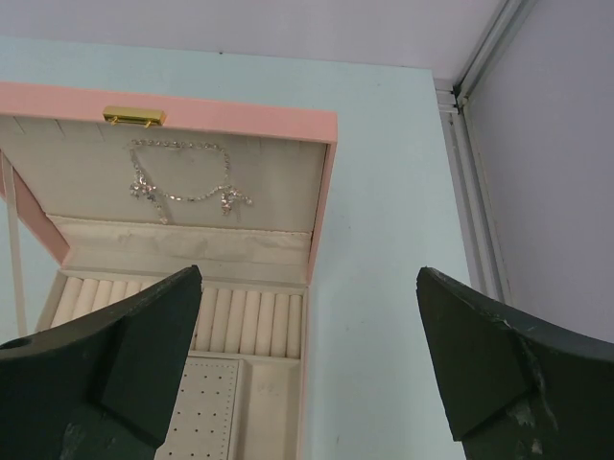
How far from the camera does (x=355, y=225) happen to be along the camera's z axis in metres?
0.466

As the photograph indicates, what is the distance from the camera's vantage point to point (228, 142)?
23.7 cm

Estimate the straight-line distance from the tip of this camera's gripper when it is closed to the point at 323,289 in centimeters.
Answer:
28.2

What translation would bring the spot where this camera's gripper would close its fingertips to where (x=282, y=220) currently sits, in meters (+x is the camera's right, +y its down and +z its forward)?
(-0.022, -0.026, 0.152)

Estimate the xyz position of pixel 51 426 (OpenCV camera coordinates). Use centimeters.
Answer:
(-4.6, 3.5, 6.6)

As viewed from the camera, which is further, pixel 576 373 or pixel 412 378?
pixel 412 378

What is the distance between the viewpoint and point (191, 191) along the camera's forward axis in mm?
278

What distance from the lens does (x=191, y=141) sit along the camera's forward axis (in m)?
0.237

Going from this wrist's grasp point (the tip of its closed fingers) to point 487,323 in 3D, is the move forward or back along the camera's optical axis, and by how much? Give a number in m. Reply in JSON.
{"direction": "back", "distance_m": 0.059}

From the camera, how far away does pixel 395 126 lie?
0.540m

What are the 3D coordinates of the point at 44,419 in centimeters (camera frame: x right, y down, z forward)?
(-4.6, 3.2, 6.4)

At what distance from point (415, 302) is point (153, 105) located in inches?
13.27

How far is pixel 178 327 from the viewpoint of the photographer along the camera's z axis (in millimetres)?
125

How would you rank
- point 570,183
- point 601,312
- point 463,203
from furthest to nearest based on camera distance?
1. point 463,203
2. point 570,183
3. point 601,312

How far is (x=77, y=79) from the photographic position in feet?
1.740

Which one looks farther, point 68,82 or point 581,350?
point 68,82

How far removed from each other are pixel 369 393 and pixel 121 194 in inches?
11.75

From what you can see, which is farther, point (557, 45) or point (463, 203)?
point (463, 203)

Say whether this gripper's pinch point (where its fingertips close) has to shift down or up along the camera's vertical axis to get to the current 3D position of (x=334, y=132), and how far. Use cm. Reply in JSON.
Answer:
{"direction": "up", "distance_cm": 7.5}

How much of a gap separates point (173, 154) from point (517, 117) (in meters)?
0.443

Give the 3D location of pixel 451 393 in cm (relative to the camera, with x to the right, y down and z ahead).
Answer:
(4.3, 4.9, 11.4)

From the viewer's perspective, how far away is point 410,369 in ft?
1.298

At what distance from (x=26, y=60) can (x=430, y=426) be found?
0.710 meters

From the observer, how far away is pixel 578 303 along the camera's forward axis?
37.4 cm

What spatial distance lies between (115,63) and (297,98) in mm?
275

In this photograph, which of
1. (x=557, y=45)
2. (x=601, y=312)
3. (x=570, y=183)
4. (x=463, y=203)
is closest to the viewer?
(x=601, y=312)

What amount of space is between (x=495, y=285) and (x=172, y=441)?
399mm
